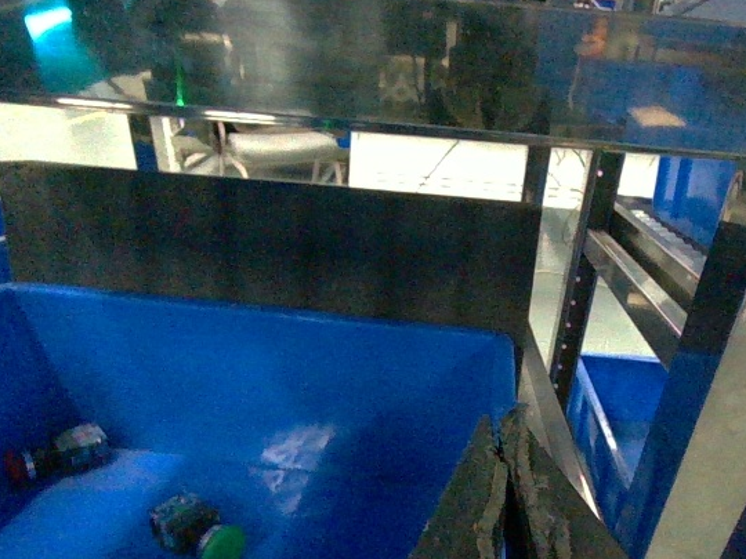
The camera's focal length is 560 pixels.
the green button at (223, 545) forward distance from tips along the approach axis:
0.193 meters
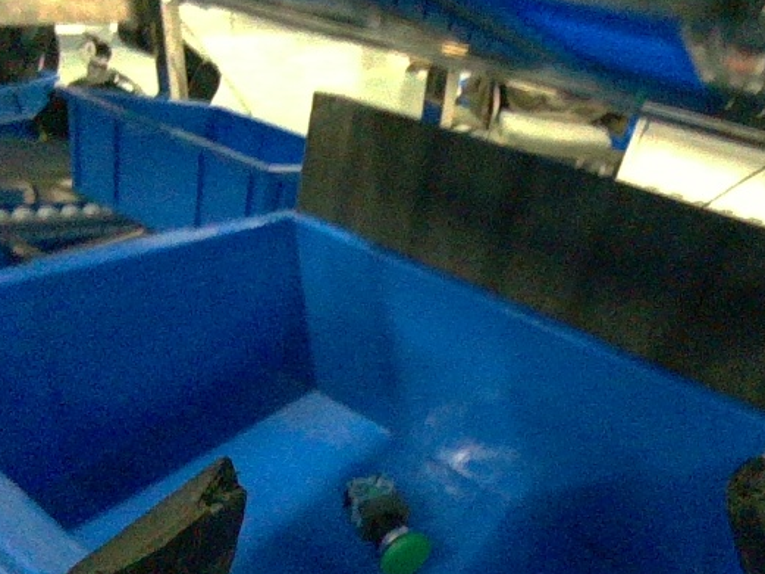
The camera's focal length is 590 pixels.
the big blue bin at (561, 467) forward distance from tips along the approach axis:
0.282 meters
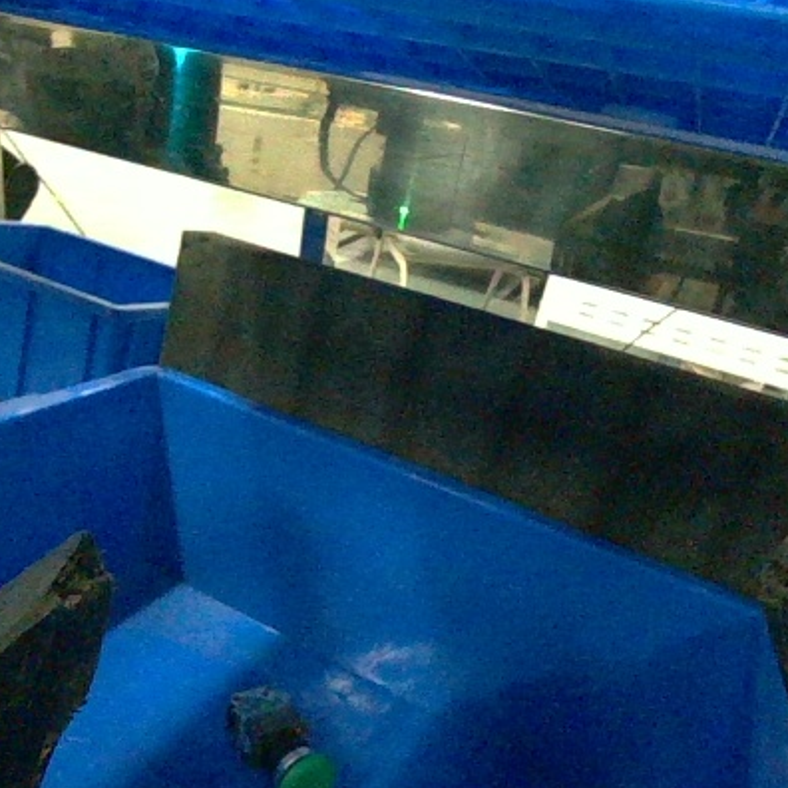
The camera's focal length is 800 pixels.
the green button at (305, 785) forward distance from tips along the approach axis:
0.196 meters
